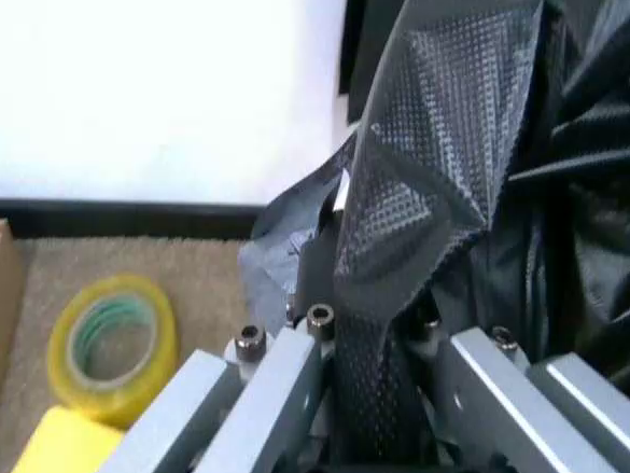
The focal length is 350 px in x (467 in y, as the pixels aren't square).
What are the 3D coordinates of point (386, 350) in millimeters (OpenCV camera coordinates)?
(19, 22, 91)

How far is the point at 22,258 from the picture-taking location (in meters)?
0.436

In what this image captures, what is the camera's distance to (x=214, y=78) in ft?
1.201

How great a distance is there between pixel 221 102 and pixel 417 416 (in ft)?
1.153

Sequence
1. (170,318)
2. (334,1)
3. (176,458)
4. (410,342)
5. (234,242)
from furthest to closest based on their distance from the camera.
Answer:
(234,242) → (170,318) → (334,1) → (410,342) → (176,458)

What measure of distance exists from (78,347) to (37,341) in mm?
65

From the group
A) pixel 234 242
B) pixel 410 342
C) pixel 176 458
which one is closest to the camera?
pixel 176 458

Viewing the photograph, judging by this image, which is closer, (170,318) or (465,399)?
(465,399)

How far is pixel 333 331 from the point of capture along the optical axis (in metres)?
0.100

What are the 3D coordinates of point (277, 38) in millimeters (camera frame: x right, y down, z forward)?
(-37, -149, 350)

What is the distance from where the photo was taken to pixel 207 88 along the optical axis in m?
0.372

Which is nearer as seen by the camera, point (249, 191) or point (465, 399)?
point (465, 399)

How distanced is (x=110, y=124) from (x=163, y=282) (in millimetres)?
161

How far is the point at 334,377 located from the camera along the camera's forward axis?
0.097 m

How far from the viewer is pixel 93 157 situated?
40.1 centimetres

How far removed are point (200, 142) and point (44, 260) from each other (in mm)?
233

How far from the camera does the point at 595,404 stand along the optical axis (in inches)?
2.69

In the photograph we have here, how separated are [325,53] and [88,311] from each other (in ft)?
1.087

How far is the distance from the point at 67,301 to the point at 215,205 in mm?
196

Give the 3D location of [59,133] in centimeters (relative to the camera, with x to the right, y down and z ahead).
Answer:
(-27.4, -8.3, 37.7)

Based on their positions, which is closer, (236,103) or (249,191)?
(236,103)

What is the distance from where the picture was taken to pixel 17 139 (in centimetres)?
37.5

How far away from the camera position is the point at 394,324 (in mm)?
90
